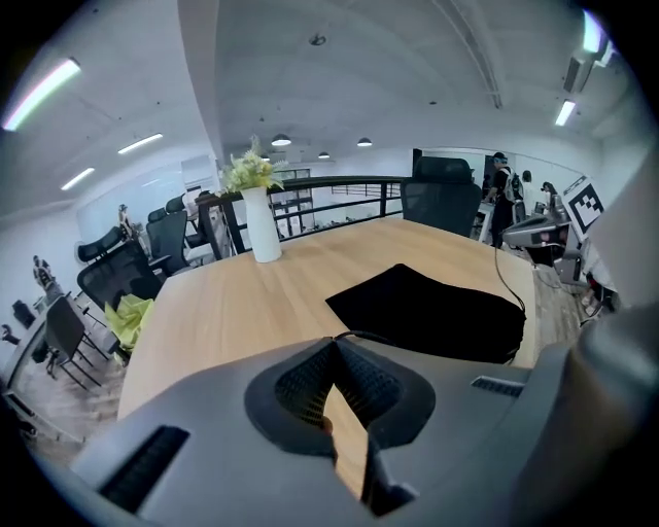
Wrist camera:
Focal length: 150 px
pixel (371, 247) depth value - 21 inches.
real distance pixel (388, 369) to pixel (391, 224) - 32 inches.
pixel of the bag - (427, 310)
